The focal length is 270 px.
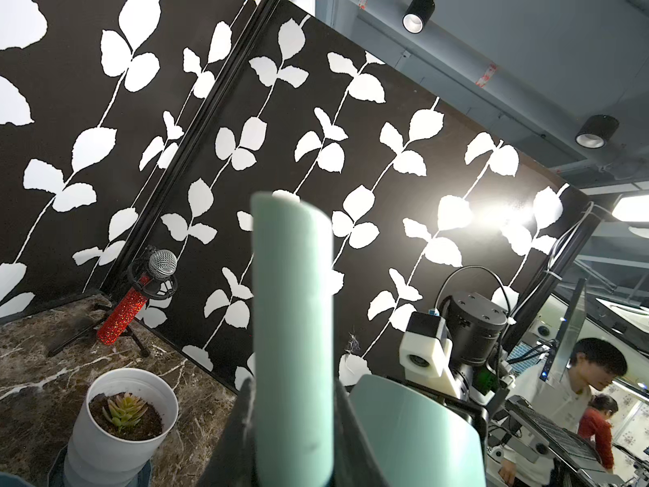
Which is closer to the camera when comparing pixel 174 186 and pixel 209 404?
pixel 209 404

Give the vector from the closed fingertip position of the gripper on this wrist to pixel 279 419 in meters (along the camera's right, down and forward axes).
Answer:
(0.001, -0.015, -0.041)

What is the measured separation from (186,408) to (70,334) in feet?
0.958

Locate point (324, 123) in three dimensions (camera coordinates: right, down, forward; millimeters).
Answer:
(-5, -319, 773)

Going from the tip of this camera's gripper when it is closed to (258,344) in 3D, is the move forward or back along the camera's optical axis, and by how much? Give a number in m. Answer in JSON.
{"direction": "back", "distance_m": 0.040}

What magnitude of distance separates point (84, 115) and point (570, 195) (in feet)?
3.804

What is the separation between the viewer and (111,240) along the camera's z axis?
0.682 m

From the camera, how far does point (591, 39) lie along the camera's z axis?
6.670 ft

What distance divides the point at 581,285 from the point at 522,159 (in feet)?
1.102

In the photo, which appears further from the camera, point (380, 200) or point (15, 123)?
point (380, 200)

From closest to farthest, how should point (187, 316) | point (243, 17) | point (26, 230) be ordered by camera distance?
point (26, 230) < point (243, 17) < point (187, 316)

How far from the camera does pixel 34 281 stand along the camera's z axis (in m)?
0.519

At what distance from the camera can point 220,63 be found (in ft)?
2.318

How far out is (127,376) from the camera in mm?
415

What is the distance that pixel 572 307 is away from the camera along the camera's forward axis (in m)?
0.671

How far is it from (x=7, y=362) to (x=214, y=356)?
0.456m

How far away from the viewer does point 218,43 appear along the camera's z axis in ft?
2.134

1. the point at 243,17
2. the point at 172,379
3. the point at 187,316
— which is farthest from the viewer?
the point at 187,316

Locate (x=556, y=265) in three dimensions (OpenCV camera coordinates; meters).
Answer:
(0.623, 0.055, 0.814)

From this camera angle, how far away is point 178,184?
30.13 inches

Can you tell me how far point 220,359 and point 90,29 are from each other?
2.509 feet

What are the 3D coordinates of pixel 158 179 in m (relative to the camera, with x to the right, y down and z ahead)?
(-0.473, -0.172, 0.727)

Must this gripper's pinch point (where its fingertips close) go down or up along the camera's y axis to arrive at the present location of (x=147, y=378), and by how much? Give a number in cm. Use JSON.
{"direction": "down", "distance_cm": 16.5}

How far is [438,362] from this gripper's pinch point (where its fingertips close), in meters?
0.207

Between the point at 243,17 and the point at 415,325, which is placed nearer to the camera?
the point at 415,325

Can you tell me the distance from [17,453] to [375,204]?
81.7 cm

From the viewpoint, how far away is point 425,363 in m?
0.273
